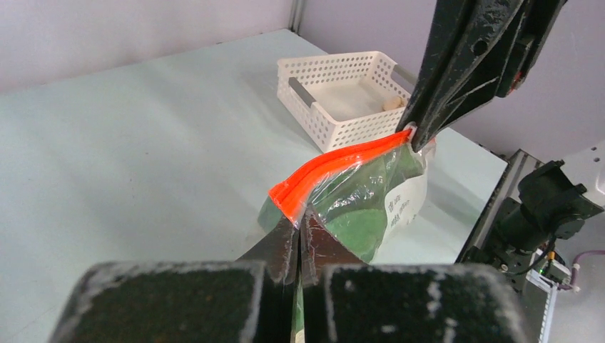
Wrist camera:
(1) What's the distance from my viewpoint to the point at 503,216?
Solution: 54.2 centimetres
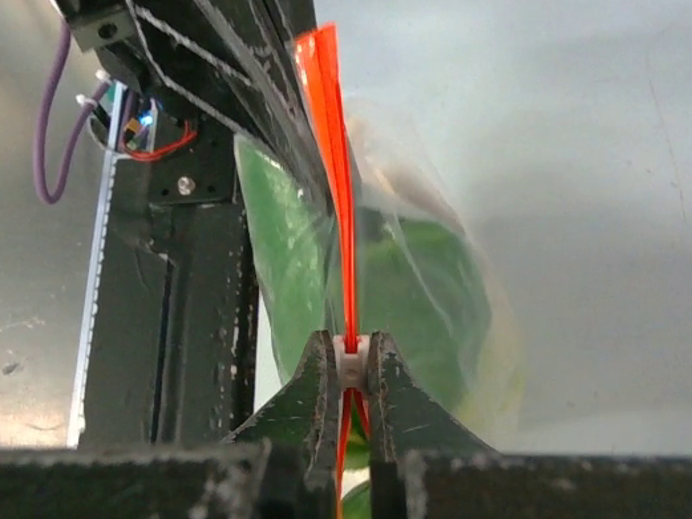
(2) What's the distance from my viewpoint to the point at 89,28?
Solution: 17.6 centimetres
